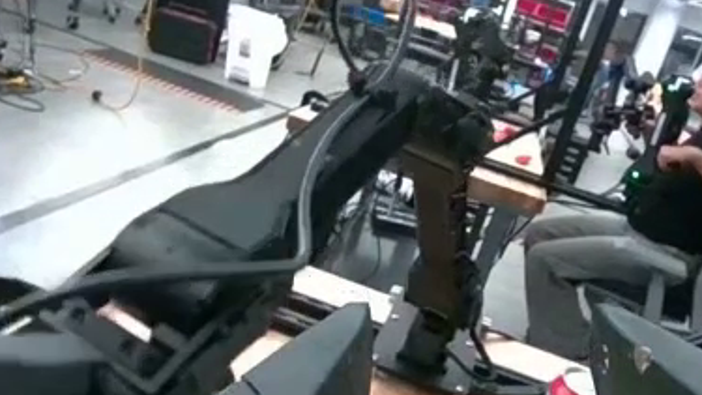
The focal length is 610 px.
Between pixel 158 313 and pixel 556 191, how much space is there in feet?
5.47

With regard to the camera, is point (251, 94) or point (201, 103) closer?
point (201, 103)

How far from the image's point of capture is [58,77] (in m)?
4.58

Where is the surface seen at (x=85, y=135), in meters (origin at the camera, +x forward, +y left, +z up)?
(3.721, 1.505, 0.347)

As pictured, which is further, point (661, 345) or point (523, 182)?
point (523, 182)

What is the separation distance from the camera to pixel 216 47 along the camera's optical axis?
5.70 metres

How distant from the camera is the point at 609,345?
8.9cm

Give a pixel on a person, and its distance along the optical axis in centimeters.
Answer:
(691, 186), 186.6 centimeters

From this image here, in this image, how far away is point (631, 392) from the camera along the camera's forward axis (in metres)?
0.08

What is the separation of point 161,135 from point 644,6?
3.84 metres

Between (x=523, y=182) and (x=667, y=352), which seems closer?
(x=667, y=352)

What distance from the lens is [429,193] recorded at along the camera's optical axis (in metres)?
0.53

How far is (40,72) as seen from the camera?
461.0cm

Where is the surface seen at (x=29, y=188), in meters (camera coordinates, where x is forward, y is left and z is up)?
(2.963, 1.446, 0.036)

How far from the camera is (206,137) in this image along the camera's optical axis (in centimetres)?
423.0

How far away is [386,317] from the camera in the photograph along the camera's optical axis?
0.82 meters

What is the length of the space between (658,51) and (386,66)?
517.3 centimetres

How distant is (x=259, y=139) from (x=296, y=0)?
5.984ft
